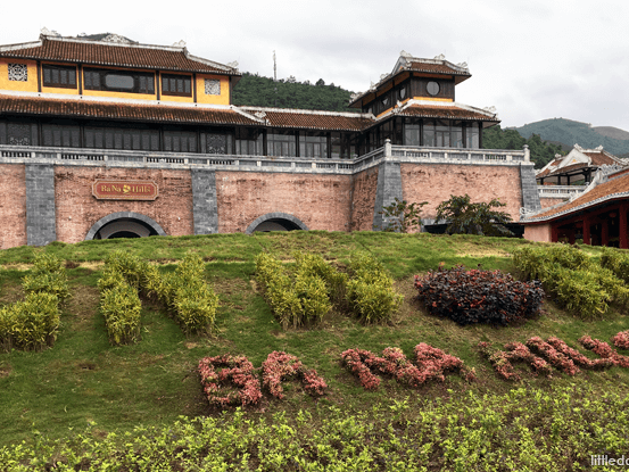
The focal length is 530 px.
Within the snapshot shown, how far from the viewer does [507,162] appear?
29716mm

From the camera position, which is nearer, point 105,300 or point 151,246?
point 105,300

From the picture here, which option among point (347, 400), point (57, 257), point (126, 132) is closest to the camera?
point (347, 400)

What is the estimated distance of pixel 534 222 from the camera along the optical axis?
23230 millimetres

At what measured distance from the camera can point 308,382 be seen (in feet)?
25.3

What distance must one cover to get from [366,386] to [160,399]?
2.91 metres

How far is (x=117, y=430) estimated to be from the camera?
21.3 feet

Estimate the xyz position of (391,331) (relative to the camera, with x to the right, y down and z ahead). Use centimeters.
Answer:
(144, 178, 988)

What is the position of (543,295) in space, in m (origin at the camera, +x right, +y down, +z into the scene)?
(4.82, 1.25, 11.16)

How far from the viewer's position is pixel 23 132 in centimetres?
2699

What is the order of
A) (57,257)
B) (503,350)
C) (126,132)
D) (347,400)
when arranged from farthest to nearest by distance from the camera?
(126,132), (57,257), (503,350), (347,400)

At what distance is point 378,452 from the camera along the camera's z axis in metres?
6.03

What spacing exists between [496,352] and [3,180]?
23.6 metres

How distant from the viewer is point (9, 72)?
1066 inches

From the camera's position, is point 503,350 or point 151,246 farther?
point 151,246

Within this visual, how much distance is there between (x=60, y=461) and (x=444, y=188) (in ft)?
83.1

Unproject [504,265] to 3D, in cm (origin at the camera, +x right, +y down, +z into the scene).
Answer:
(498, 78, 1389)

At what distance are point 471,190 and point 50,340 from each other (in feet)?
80.3

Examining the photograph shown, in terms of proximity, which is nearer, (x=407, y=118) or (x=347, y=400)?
(x=347, y=400)

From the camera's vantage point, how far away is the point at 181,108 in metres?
29.4

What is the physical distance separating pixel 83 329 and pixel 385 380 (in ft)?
17.0

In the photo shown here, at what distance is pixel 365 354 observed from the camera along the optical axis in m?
8.62

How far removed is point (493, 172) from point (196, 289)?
2324cm
